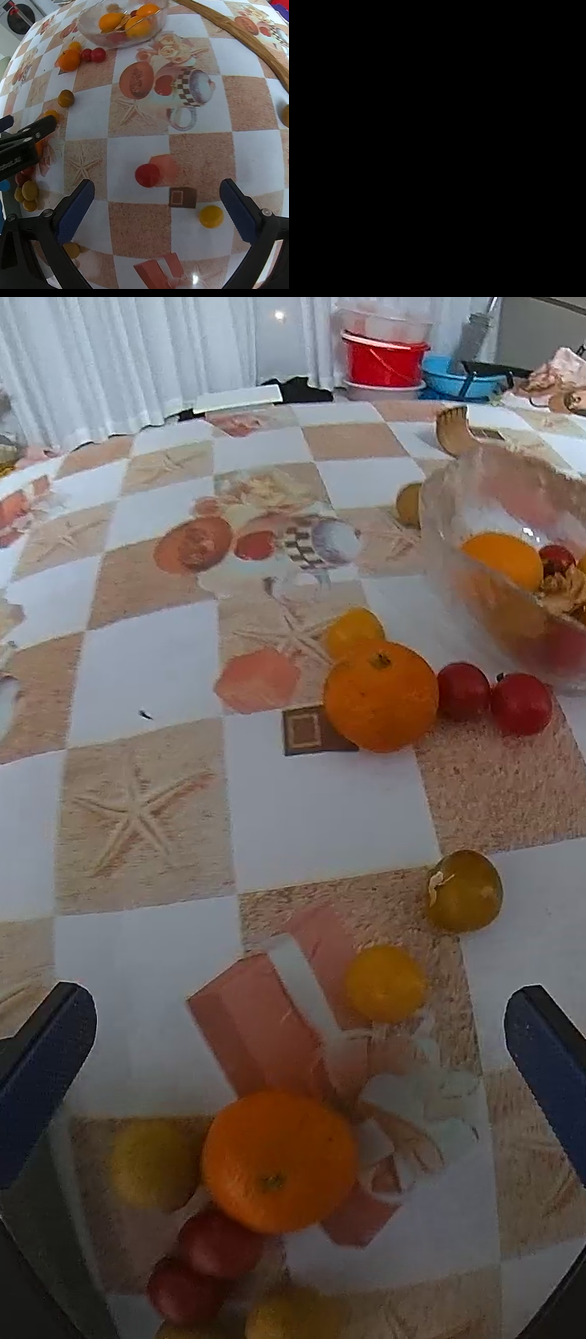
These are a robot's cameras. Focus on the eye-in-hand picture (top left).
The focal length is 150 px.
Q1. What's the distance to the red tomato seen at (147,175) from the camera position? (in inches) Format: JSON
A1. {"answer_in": 5.4}

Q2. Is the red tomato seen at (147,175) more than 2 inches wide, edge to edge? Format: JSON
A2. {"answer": false}

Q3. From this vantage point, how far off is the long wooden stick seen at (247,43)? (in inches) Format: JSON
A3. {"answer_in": 5.8}

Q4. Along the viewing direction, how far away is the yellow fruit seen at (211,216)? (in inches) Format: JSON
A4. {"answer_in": 4.4}

